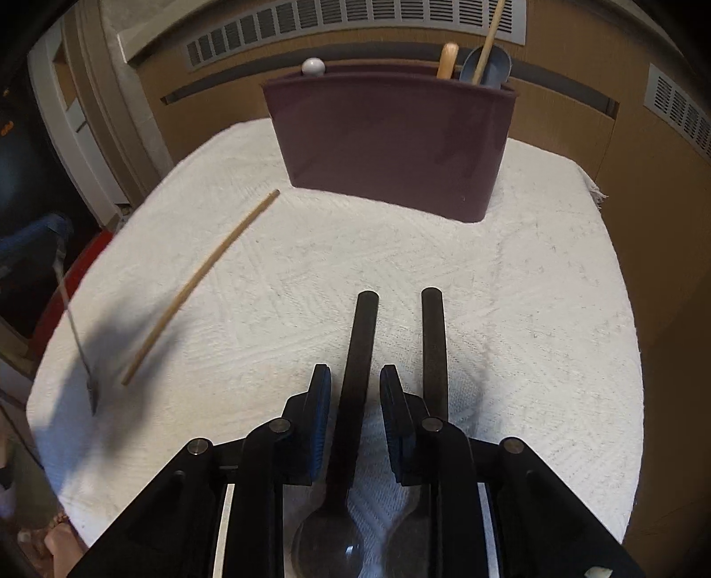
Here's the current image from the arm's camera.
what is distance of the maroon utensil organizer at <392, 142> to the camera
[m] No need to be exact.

0.16

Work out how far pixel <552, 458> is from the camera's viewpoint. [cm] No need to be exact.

9

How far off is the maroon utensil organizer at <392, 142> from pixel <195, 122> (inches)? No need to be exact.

22

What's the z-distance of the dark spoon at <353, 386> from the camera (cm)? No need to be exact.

13

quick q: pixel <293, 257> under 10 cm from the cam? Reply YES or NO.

NO

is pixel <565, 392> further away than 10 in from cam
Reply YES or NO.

NO

